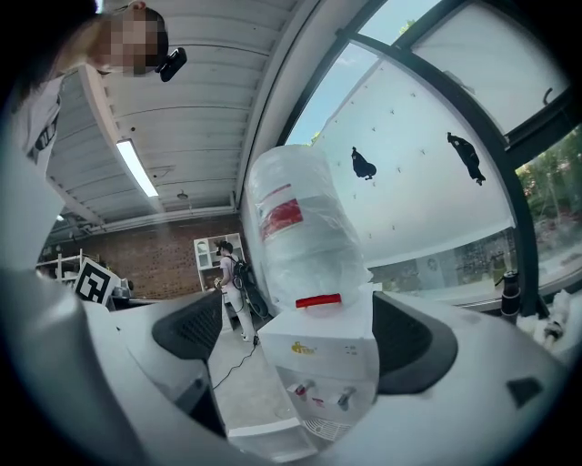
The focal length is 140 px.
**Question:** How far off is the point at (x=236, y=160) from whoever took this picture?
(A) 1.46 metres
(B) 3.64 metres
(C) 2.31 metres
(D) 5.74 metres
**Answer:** (C) 2.31 metres

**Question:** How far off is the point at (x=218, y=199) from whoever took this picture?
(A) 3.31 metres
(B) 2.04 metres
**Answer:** (A) 3.31 metres

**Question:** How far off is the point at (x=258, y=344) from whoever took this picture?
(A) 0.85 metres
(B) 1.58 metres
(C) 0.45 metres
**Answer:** (B) 1.58 metres

